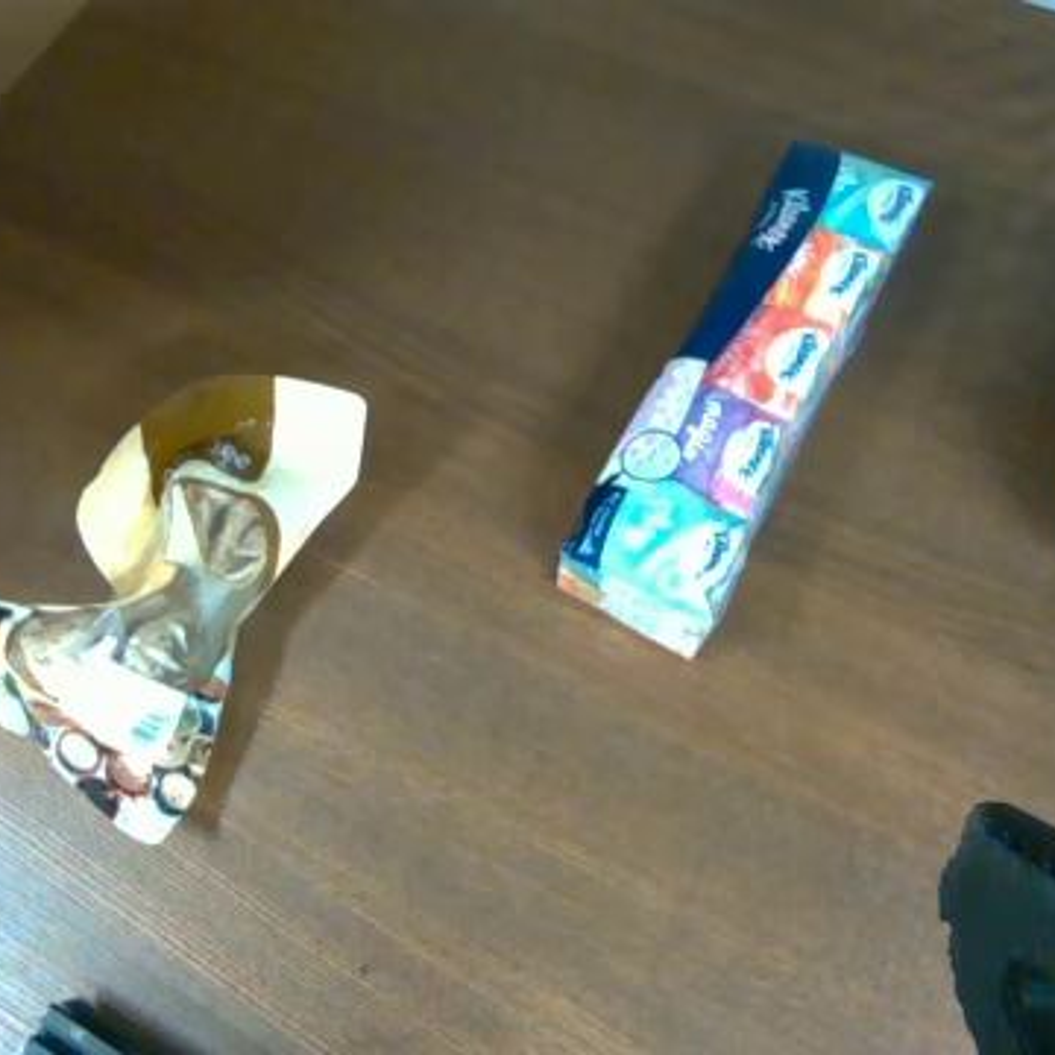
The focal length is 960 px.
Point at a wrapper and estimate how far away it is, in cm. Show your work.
Position in the image: (101, 678)
Endpoints: (26, 734), (321, 388)
Apparent size = √((321 - 26)² + (734 - 388)²) = 455 px
True size ≈ 19.8 cm
Distance = focal length × true size / apparent size = 960 × 19.8 / 455 = 41.8 cm
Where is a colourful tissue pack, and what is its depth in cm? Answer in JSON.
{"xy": [654, 555], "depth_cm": 39.8}
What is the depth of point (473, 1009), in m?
0.392
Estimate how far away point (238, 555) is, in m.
0.443
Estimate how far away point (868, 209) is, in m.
0.463
